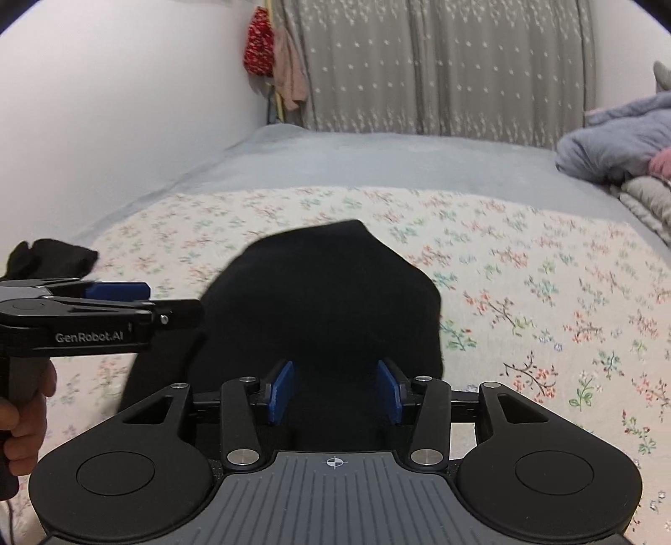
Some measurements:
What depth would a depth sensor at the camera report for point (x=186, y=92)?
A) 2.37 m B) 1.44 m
B) 1.44 m
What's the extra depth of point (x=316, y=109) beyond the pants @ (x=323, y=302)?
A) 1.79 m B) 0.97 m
A) 1.79 m
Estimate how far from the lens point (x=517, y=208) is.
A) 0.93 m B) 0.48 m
B) 0.48 m
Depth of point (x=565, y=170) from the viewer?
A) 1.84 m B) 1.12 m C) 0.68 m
C) 0.68 m
